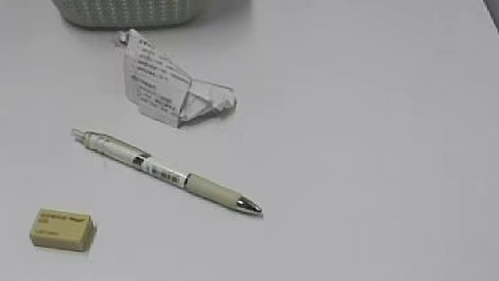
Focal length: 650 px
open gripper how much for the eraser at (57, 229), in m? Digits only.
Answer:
0.023
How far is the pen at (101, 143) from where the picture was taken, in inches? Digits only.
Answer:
17.6
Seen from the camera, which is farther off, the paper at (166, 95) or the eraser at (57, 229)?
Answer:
paper
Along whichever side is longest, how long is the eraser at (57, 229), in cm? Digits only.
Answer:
3.6
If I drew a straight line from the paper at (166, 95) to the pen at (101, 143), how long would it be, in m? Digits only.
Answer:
0.057
